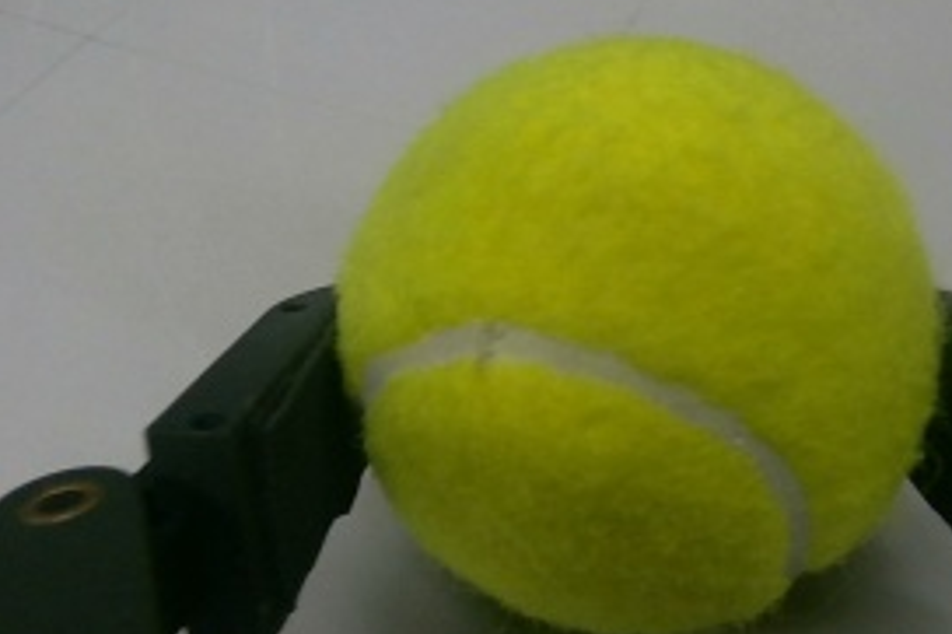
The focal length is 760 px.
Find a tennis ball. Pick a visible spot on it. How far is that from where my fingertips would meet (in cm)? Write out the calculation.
Where the fingertips would meet: pixel (629, 359), depth ≈ 11.2 cm
Tennis ball: pixel (638, 324), depth ≈ 5.6 cm
Forward = object depth − fingertip depth = 5.6 − 11.2 = -5.6 cm
Right of the fingertips ≈ -0.4 cm
Down from the fingertips ≈ -0.6 cm
Straight-line distance = √(forward² + right² + down²) = √((-5.6)² + (-0.4)² + (-0.6)²) = 5.6 cm
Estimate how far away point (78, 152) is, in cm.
16.1
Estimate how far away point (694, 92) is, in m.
0.073
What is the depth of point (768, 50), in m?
0.175
